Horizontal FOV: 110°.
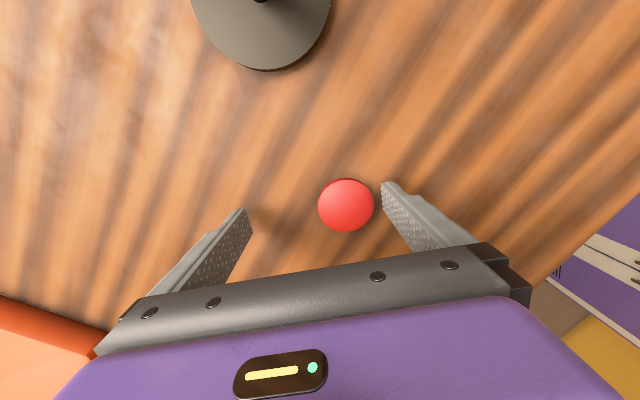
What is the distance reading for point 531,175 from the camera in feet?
0.627

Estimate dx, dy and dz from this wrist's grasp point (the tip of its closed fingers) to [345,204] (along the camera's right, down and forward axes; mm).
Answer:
(26, -4, 2)

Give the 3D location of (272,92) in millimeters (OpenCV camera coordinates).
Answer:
(-36, -81, 170)

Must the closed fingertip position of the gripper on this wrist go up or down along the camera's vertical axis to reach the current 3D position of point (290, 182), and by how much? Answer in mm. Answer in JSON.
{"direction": "up", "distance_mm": 23}

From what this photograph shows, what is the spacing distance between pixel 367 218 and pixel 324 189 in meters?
0.045

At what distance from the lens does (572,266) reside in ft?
2.407

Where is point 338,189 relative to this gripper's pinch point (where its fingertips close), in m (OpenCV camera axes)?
(0.020, -0.016, -0.002)

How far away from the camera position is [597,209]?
20.2cm

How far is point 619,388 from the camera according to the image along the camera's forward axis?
1.094 meters

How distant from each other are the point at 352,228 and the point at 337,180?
45mm

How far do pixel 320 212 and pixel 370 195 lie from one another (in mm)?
45

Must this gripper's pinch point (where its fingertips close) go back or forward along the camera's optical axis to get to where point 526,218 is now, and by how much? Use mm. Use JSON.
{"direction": "forward", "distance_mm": 20}

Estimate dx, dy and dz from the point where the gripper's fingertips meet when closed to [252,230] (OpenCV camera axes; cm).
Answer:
(-5.2, 1.8, 0.4)

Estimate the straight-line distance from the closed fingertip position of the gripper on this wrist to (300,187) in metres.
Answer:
0.024

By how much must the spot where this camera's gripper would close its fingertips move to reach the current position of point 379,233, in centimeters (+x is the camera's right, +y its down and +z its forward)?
(6.0, 2.4, 2.5)

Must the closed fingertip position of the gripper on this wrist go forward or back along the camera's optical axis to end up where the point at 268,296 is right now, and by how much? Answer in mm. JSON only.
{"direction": "back", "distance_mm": 119}

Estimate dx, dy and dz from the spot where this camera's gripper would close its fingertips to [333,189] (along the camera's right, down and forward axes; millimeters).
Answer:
(16, -16, -1)

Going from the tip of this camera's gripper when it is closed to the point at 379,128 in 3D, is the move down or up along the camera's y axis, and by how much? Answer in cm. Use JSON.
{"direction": "up", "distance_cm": 6.4}

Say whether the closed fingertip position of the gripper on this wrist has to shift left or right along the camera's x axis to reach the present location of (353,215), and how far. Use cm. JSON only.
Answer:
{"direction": "right", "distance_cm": 3.3}

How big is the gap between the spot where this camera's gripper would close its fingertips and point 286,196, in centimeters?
3.0
